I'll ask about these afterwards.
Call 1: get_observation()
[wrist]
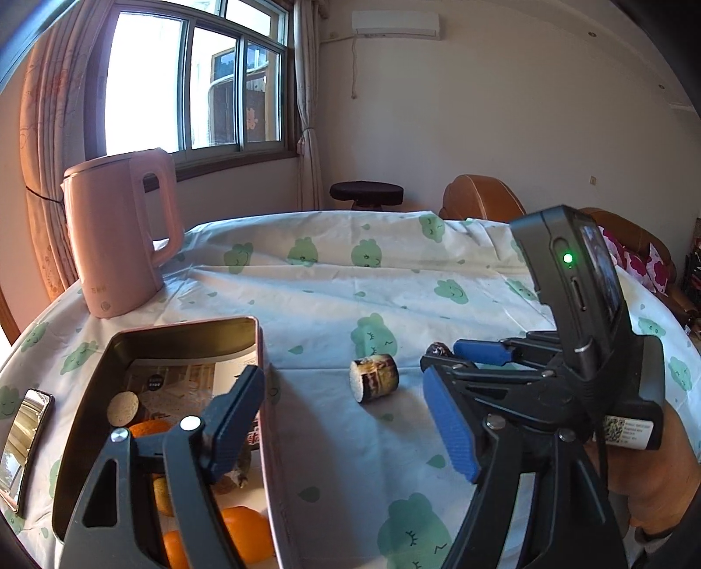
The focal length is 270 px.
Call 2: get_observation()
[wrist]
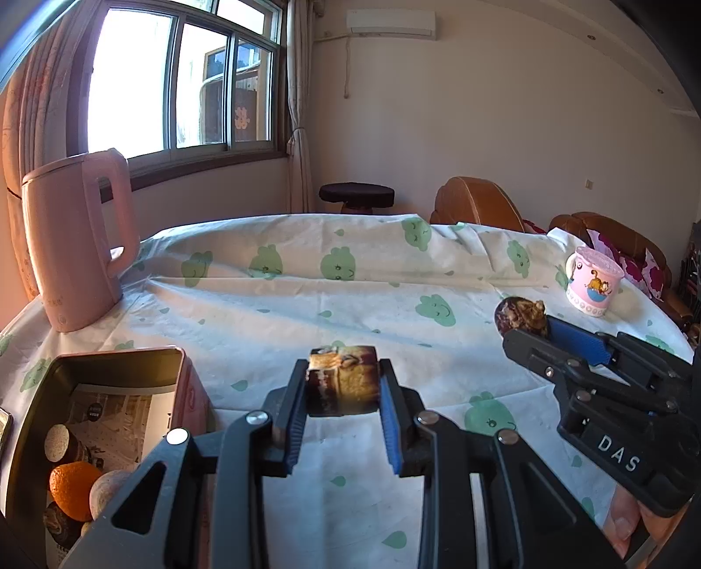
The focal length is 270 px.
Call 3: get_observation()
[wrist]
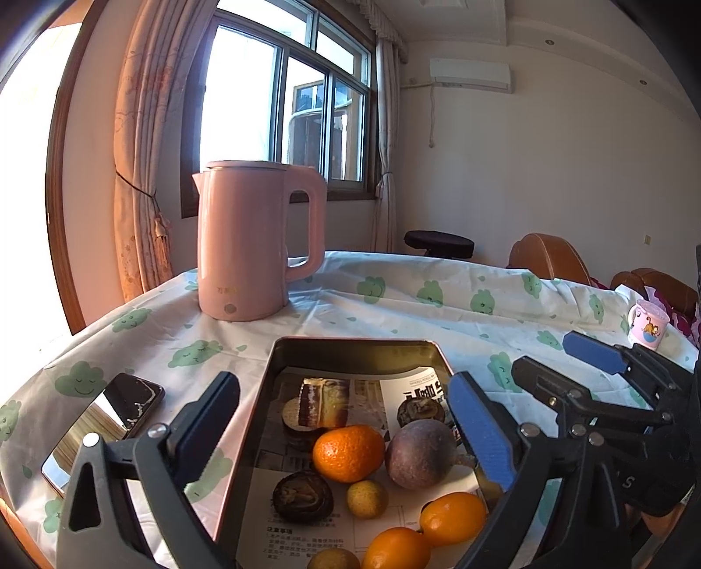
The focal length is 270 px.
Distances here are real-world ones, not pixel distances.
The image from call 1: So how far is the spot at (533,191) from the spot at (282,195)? about 2.29 metres
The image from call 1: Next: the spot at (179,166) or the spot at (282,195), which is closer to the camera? the spot at (179,166)
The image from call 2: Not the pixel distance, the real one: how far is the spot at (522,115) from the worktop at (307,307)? about 2.65 metres
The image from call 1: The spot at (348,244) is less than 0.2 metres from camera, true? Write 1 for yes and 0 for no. 0
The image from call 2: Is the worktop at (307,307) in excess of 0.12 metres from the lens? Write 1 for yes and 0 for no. 1
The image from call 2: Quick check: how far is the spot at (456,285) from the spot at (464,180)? about 1.26 metres
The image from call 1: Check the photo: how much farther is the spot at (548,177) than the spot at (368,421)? about 1.59 metres
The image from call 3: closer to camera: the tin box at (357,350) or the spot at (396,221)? the tin box at (357,350)
